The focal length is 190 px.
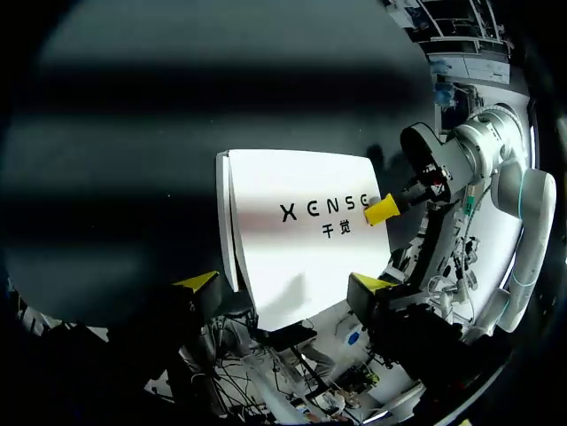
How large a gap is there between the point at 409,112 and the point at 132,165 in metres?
0.542

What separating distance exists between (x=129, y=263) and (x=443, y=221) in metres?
1.431

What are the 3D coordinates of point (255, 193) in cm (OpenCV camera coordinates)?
(-2.4, -1.2, 15.1)

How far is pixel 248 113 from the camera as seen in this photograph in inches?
6.99

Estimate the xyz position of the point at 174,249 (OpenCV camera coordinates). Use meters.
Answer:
(-0.121, 0.045, 0.176)

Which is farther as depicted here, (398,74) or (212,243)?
(398,74)

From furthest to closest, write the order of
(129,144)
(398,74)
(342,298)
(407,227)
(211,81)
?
(407,227) → (398,74) → (342,298) → (211,81) → (129,144)

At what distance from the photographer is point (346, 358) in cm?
303.7

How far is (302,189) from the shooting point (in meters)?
0.173

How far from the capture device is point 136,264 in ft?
0.507

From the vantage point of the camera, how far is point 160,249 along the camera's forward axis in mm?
167

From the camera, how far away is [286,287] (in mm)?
154

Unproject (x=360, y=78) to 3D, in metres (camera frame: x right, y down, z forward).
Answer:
(0.125, -0.217, 0.239)

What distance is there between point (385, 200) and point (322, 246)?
0.090m

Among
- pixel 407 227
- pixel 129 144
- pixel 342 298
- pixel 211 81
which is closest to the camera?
pixel 129 144

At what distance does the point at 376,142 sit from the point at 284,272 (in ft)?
0.921

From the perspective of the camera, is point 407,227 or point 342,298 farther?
point 407,227

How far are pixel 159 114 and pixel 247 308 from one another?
0.276 meters

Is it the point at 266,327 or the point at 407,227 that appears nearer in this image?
the point at 266,327

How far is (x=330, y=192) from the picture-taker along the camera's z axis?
0.617ft

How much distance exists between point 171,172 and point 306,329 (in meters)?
1.104

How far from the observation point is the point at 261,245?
147 mm

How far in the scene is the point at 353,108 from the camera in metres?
0.248
